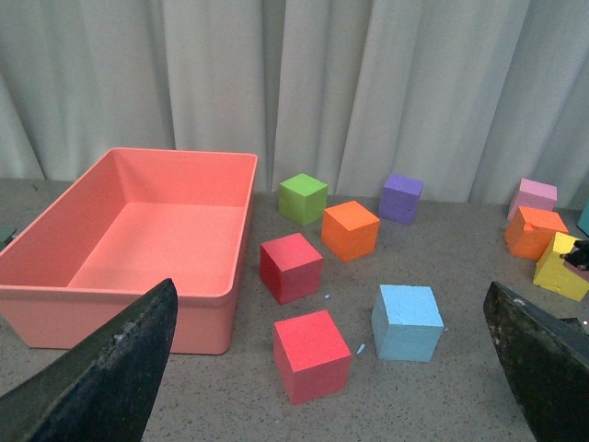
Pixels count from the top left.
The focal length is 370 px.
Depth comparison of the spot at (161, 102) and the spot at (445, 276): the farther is the spot at (161, 102).
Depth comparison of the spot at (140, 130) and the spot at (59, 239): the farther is the spot at (140, 130).
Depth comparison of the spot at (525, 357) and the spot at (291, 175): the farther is the spot at (291, 175).
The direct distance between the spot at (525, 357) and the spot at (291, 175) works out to sixty-four centimetres.
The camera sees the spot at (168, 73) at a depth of sixty-two centimetres.
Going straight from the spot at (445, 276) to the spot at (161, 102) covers fifty-seven centimetres.
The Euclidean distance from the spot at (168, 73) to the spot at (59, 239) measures thirty-three centimetres.
